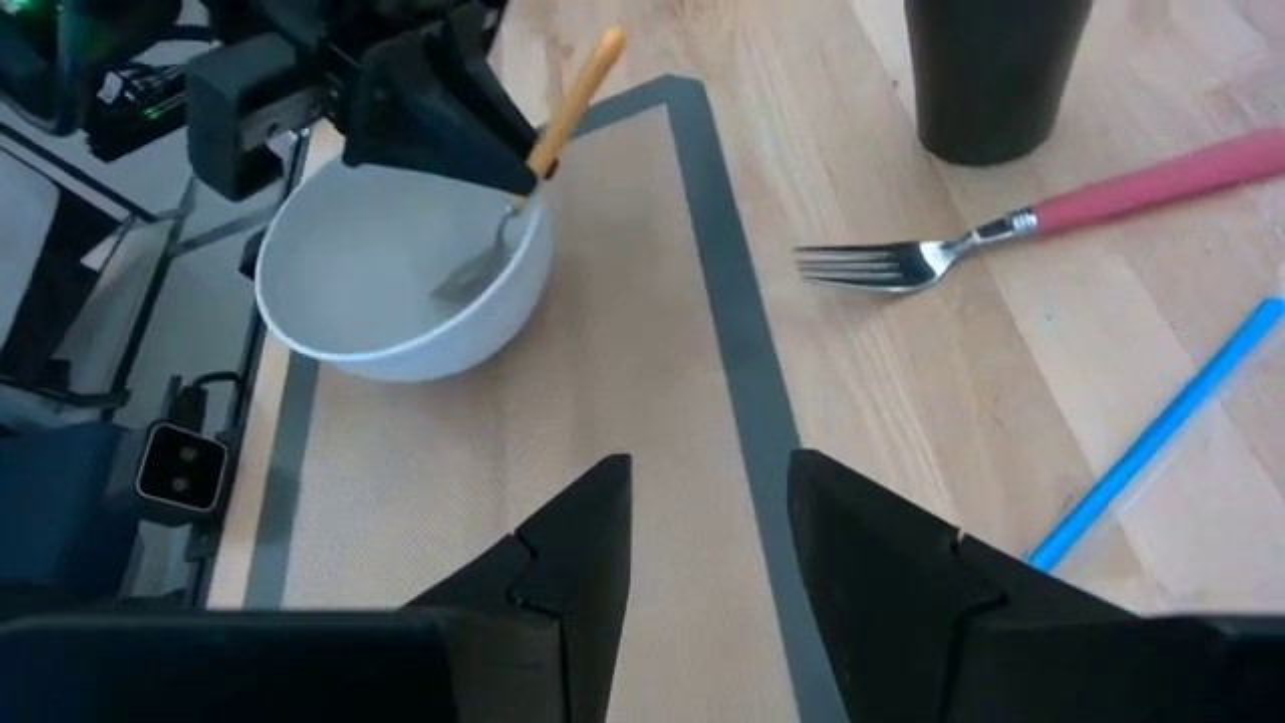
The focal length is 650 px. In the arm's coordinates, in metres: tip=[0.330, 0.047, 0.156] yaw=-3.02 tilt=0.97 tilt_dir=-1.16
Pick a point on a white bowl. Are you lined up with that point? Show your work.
White bowl: at (402, 282)
Going straight down, the gripper lands at: (845, 633)
Offset right in the image ≈ -0.217 m
Offset up in the image ≈ 0.203 m
Image right, in the arm's axes = (cos(yaw), sin(yaw)) = (cos(-3.02), sin(-3.02)) = (-0.993, -0.121)
Image up, in the arm's axes = (-sin(yaw), cos(yaw)) = (0.121, -0.993)
Move = offset right × image right + offset up × image up = -0.217 × (-0.993, -0.121) + 0.203 × (0.121, -0.993) = (0.240, -0.175) m
New position = tip + move = (0.330, 0.047) + (0.240, -0.175) = (0.570, -0.128) m
Length of the move = √(0.240² + (-0.175)²) = 0.297 m
Lined up (within 0.02 m)? 0.297 ≥ 0.02, so no
